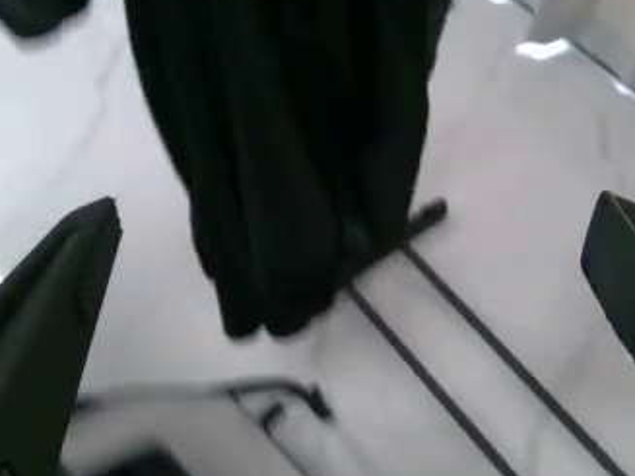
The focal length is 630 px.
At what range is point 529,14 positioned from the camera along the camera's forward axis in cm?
146.8

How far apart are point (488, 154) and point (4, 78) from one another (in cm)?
105.4

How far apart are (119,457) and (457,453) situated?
1.794ft

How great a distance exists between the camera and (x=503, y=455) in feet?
3.407

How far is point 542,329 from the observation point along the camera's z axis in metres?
1.152

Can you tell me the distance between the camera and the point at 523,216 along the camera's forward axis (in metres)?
1.248

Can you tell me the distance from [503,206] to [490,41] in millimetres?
428

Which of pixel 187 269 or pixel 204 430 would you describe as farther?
pixel 187 269

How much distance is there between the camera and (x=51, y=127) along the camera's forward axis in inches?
50.74

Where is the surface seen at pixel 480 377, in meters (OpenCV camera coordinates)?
(0.284, 0.245, 1.105)

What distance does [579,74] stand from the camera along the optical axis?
1389mm

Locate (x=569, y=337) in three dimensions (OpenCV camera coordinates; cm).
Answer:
(45.6, 17.9, 114.3)

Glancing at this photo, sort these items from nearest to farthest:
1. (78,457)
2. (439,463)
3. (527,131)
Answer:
(78,457), (439,463), (527,131)

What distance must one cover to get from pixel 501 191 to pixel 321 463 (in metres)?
0.640

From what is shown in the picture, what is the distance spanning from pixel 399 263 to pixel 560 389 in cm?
36.0

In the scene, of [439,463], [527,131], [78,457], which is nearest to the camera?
[78,457]

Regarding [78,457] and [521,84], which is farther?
[521,84]

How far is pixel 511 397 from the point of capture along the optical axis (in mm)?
1088

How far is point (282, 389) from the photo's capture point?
1070mm

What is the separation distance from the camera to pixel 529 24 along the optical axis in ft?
4.769

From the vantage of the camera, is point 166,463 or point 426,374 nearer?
point 166,463

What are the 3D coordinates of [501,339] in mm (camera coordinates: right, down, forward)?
(333, 183, 1142)

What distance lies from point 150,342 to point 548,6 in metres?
1.076
